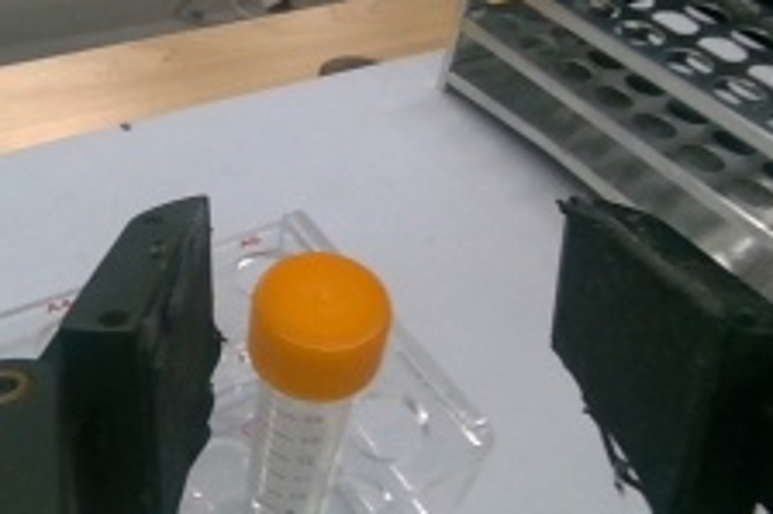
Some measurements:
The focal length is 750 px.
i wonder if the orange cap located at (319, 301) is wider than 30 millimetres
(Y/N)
N
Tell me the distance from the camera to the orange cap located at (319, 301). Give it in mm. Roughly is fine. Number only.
109
